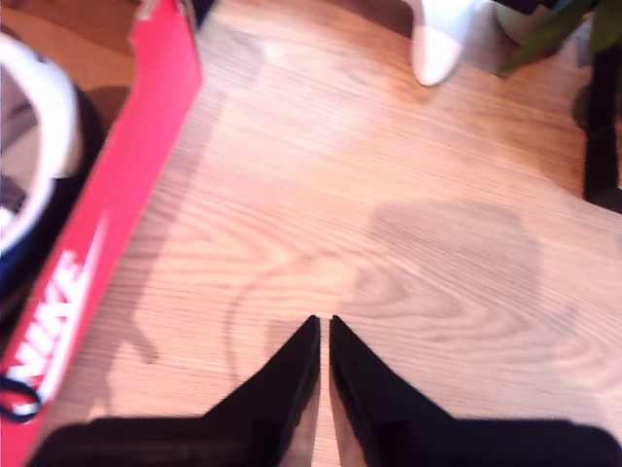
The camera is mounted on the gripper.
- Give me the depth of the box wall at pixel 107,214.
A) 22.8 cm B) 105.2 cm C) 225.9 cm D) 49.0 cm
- A)
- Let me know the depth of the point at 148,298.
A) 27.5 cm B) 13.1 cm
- A)
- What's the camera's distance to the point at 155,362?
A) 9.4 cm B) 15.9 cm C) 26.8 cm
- C)
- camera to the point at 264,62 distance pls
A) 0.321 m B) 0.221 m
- A)
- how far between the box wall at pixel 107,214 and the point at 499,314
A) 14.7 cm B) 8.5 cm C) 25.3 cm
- C)
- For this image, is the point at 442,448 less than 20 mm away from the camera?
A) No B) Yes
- A)
